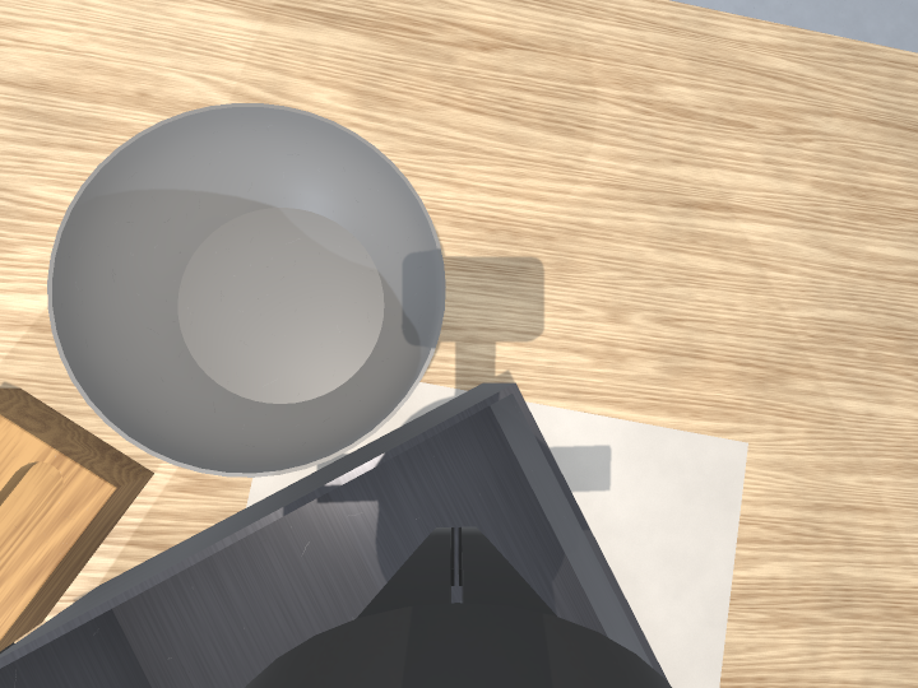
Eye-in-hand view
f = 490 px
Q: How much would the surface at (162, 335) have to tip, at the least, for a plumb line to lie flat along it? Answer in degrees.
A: 41 deg.
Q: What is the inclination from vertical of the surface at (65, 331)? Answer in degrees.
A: 5 deg.
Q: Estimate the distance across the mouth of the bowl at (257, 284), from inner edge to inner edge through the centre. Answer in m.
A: 0.17 m.
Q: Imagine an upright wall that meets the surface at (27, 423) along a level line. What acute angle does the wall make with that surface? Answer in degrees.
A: 1 deg.
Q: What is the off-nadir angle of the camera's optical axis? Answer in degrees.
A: 9 deg.
